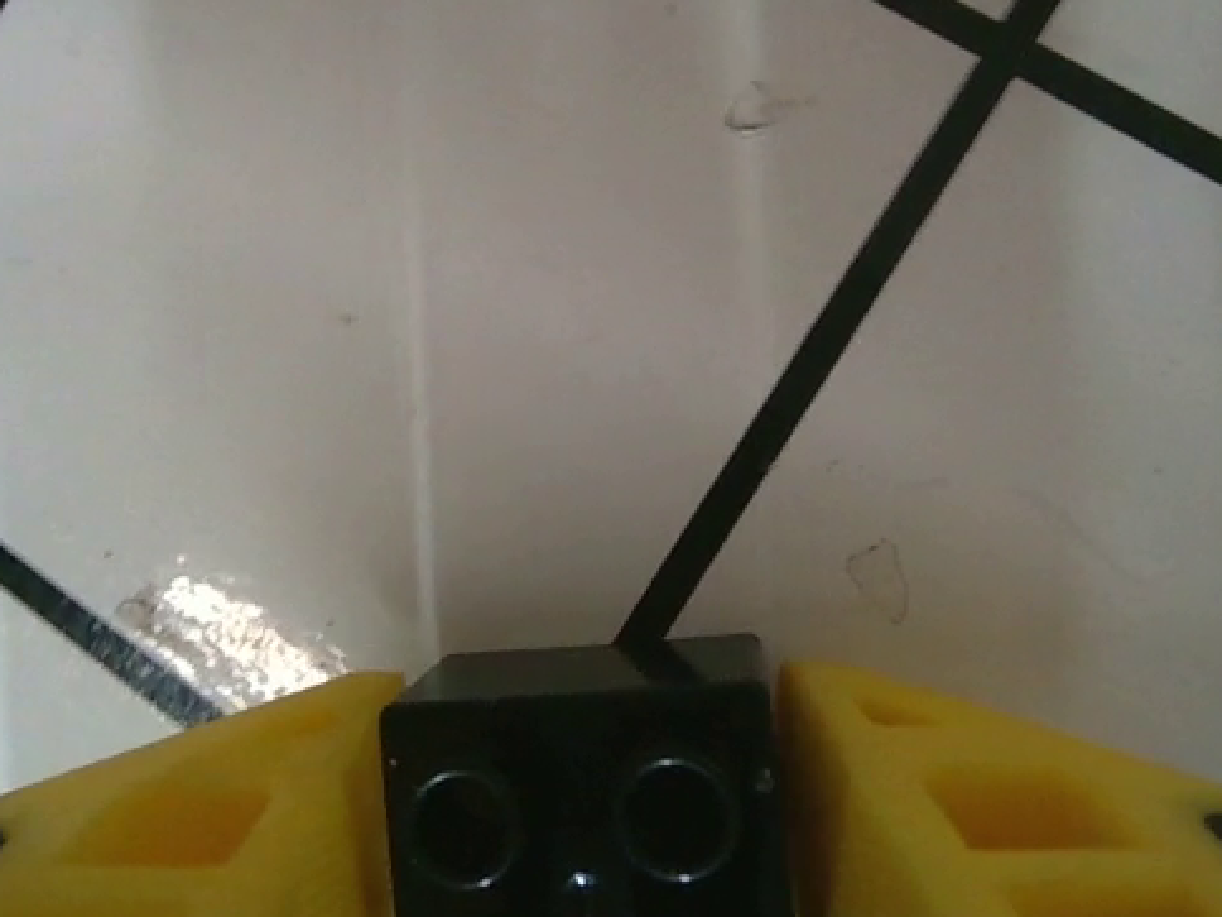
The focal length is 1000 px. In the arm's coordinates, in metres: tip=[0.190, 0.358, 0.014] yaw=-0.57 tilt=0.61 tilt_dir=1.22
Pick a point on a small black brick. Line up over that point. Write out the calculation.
Small black brick: at (581, 812)
Where the gripper would land: (589, 722)
Gap right in the image: about 0.002 m
Gap up in the image: about -0.003 m
Image right, in the arm's axes = (cos(yaw), sin(yaw)) = (cos(-0.57), sin(-0.57)) = (0.842, -0.540)
Image up, in the arm's axes = (-sin(yaw), cos(yaw)) = (0.540, 0.842)
Move = gap right * image right + gap up * image up = 0.002 * (0.842, -0.540) + (-0.003) * (0.540, 0.842) = (0.000, -0.004) m
Target = tip + move = (0.190, 0.358) + (0.000, -0.004) = (0.190, 0.354) m
Length of the move = sqrt(0.000^2 + (-0.004)^2) = 0.004 m
Lined up to begin with (within 0.02 m)? 0.004 < 0.02, so yes
